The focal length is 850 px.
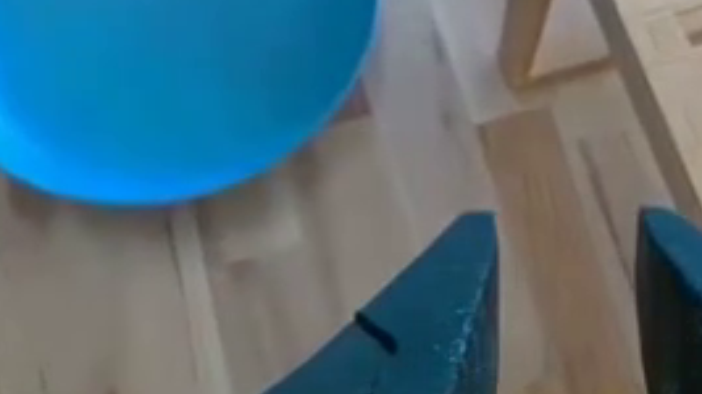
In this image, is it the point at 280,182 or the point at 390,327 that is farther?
the point at 280,182

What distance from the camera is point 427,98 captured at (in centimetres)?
40.6

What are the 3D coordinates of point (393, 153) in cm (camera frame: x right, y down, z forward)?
(2.1, -2.0, 40.0)

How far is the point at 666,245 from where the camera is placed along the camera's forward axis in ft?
0.293

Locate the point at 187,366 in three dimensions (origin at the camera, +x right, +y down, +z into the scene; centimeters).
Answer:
(-6.5, 6.9, 38.0)

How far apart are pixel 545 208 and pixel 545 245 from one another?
1.7 centimetres

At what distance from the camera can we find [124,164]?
0.397m

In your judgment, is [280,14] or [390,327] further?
[280,14]

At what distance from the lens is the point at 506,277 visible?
1.248 feet

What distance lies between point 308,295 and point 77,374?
9.8 centimetres

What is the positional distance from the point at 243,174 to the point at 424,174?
0.082m

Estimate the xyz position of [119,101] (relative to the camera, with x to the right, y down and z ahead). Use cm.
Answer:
(-10.4, -4.5, 40.9)

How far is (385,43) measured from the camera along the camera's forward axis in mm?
415

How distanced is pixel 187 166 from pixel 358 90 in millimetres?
85

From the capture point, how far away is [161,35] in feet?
1.368

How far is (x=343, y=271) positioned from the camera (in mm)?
387

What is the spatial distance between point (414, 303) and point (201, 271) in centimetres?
32.1

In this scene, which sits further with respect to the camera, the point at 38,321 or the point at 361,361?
the point at 38,321

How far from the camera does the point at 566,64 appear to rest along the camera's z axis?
15.69 inches

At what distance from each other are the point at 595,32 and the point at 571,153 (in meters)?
0.063

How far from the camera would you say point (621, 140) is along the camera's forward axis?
1.291ft

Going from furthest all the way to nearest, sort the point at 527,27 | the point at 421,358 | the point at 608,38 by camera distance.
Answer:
the point at 527,27 > the point at 608,38 > the point at 421,358

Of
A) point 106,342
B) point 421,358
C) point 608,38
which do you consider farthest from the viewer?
point 106,342
